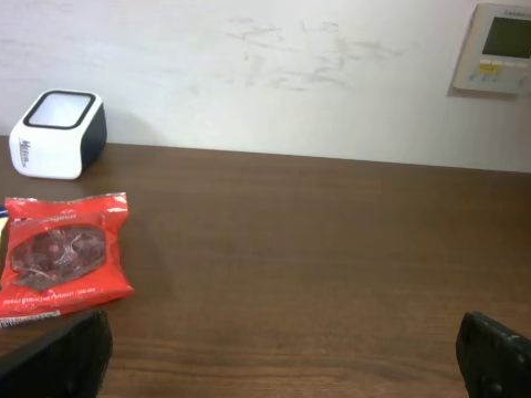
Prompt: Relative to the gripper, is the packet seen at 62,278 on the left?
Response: Yes

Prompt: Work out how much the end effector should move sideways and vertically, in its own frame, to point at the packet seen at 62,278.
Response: 7.1 in left / 4.3 in down

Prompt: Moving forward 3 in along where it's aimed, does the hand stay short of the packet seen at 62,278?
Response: Yes

